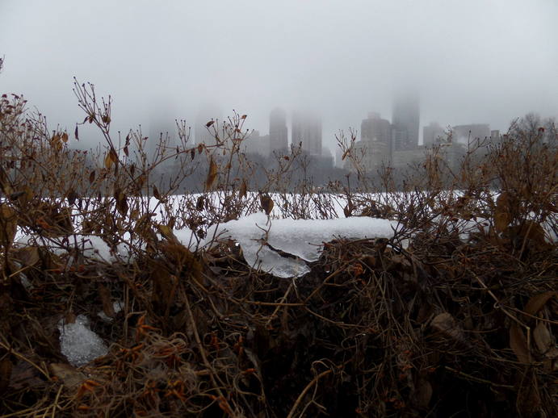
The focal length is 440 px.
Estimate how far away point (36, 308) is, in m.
0.684
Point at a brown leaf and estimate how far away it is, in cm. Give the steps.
Location: (519, 344)
Opposite edges: (512, 324), (526, 363)
Apparent size = √((526 - 512)² + (363 - 324)²) = 41 px
Physical size ≈ 6.7 cm
Distance from the camera = focal length × physical size / apparent size = 440 × 6.7 / 41 = 71.9 cm
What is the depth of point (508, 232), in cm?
82.6
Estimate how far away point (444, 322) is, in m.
0.707
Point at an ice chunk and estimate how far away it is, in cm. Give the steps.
Location: (294, 240)
Opposite edges: (205, 243), (394, 230)
Apparent size = √((394 - 205)² + (243 - 230)²) = 189 px
Physical size ≈ 35.1 cm
Distance from the camera = focal length × physical size / apparent size = 440 × 35.1 / 189 = 81.7 cm
